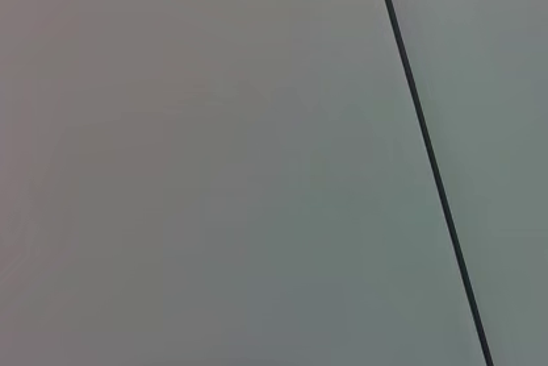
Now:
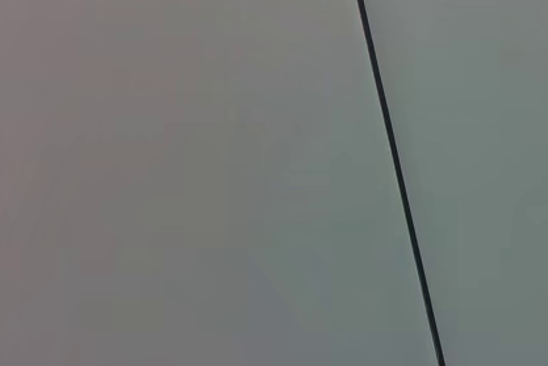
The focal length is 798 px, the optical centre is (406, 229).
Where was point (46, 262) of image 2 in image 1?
[63, 241]
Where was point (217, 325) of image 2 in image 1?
[246, 300]
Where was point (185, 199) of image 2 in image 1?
[206, 169]
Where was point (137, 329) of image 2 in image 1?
[163, 307]
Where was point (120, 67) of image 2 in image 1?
[128, 33]
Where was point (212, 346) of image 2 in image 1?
[242, 322]
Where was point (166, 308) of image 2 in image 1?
[192, 284]
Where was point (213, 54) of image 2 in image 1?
[225, 16]
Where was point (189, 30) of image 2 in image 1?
out of view
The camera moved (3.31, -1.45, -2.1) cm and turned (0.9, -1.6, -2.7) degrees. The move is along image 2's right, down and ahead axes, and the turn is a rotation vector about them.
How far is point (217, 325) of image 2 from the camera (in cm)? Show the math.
In image 1: (246, 300)
Lens distortion: small
Corrected for the turn = (246, 300) rotated by (-0.9, 1.6, 2.7) degrees = (265, 305)
Disparity in x = 265 - 217 = 48 px
Pixels from centre = 265 - 406 = -141 px
Depth = (focal length × move right - pixels from centre × move ahead) / disparity = (798 × 3.31 - (-141) × (-2.1)) / 48 = (2641.38 - 296.1) / 48 = 2345.28 / 48 = 48.9 cm
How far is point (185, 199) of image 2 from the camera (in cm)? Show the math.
In image 1: (206, 169)
Lens distortion: small
Corrected for the turn = (206, 169) rotated by (-0.9, 1.6, 2.7) degrees = (232, 173)
Disparity in x = 232 - 185 = 47 px
Pixels from centre = 232 - 406 = -174 px
Depth = (focal length × move right - pixels from centre × move ahead) / disparity = (798 × 3.31 - (-174) × (-2.1)) / 47 = (2641.38 - 365.4) / 47 = 2275.98 / 47 = 48.4 cm
